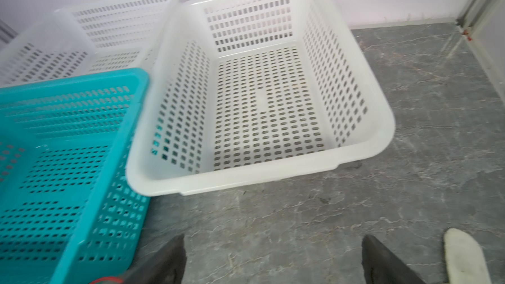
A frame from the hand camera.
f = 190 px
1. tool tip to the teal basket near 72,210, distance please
368 millimeters
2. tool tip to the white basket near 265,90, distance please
288 millimeters
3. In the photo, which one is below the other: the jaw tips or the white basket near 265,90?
the jaw tips
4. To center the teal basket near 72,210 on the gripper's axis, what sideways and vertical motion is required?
left by 306 millimeters, down by 136 millimeters
